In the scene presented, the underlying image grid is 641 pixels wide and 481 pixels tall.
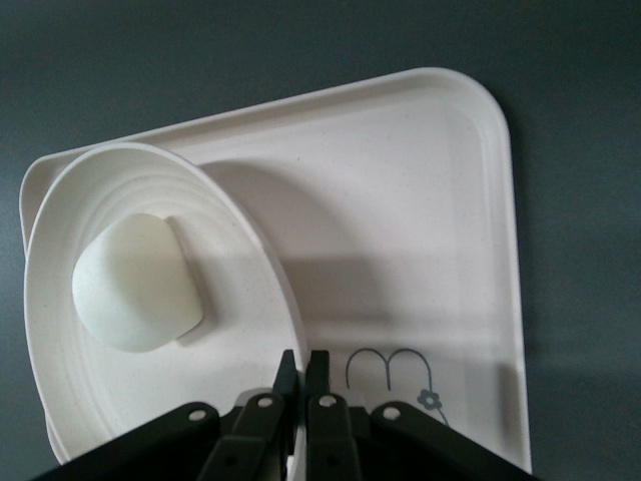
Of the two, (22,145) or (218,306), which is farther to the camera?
(22,145)

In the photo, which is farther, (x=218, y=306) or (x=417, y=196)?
(x=218, y=306)

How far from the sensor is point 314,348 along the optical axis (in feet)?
0.652

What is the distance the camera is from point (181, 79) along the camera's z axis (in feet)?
0.719

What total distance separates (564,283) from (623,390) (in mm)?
47

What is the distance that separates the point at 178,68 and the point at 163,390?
0.630 ft

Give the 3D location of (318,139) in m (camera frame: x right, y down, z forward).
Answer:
(-0.002, -0.050, 0.189)

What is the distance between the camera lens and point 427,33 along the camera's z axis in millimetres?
170

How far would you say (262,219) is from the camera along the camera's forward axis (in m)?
0.204

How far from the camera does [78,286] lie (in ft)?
0.618

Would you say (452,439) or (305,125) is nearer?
(452,439)

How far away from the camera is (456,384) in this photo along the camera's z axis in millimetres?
174

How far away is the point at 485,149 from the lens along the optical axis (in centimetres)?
16.2

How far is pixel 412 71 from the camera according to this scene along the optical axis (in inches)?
6.63

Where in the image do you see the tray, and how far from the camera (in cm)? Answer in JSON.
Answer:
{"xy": [421, 251], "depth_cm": 17.5}

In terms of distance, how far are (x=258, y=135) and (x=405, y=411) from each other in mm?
149

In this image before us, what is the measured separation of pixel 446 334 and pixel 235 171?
5.25 inches

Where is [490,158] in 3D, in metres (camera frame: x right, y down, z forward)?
(0.070, -0.035, 0.162)

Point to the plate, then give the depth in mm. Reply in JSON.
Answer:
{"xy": [250, 320], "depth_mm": 210}
